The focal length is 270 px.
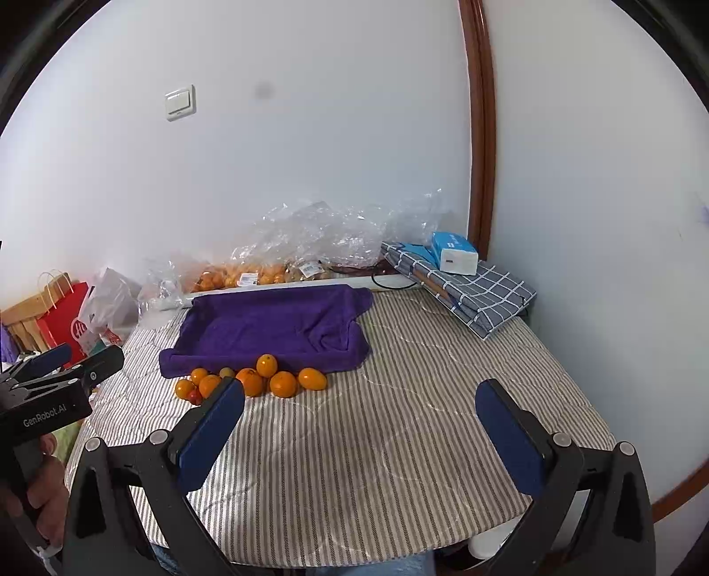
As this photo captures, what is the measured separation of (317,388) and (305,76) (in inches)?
27.31

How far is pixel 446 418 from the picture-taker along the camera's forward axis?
33.2 cm

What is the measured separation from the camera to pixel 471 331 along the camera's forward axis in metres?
0.483

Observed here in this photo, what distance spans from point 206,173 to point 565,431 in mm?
919

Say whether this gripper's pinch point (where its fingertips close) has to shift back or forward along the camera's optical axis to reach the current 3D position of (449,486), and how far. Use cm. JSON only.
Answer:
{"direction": "forward", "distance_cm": 12.0}

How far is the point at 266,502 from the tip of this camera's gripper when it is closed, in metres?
0.246

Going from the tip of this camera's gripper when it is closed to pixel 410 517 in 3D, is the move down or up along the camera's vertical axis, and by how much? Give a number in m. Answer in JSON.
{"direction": "down", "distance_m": 0.196}

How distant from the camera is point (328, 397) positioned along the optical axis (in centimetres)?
37.7

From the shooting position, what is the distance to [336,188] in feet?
2.169

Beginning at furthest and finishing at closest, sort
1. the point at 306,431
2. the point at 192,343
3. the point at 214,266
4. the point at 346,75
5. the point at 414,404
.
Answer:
the point at 214,266 > the point at 346,75 > the point at 192,343 > the point at 414,404 > the point at 306,431

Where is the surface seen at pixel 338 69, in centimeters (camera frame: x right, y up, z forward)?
(-5.2, 57.6, 49.5)

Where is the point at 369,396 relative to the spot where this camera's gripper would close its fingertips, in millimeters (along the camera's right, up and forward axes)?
(14, -99, 247)

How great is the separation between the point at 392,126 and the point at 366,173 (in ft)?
0.481

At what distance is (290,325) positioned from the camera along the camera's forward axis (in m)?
0.509

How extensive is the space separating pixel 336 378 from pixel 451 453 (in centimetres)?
20.5

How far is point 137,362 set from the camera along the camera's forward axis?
16.64 inches

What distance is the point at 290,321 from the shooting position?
0.524 metres

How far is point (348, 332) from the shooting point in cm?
45.1

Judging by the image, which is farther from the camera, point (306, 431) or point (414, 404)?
point (414, 404)

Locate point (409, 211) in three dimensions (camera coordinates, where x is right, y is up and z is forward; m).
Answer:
(0.134, 0.243, 0.696)

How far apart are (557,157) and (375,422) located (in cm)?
59.5

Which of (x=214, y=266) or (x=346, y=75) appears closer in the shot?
(x=346, y=75)

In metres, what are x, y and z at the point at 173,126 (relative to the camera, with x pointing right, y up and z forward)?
(-0.491, 0.462, 0.480)

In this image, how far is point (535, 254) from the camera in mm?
536

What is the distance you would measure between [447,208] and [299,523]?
2.595 ft

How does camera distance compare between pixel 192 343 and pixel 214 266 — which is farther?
pixel 214 266

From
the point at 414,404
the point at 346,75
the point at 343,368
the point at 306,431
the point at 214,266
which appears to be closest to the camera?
the point at 306,431
